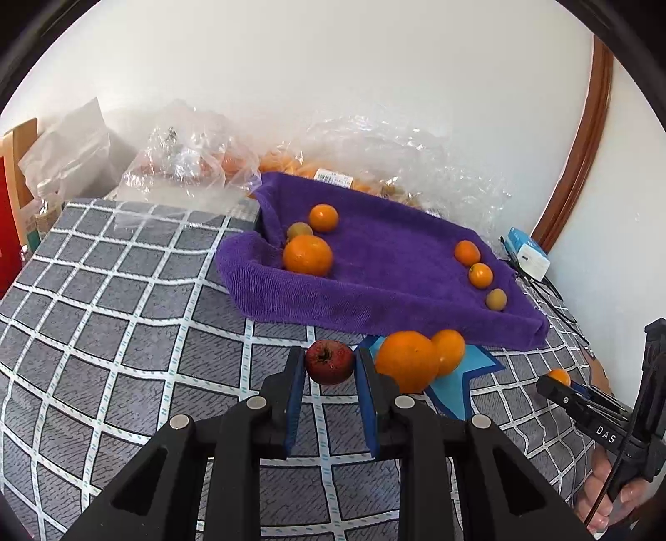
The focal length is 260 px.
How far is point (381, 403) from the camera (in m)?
0.076
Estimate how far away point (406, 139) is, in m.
0.385
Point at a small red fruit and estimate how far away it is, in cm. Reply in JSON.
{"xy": [329, 361], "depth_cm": 10.8}
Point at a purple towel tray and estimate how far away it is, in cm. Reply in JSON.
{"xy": [400, 308], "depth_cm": 17.7}
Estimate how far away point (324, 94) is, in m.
0.358
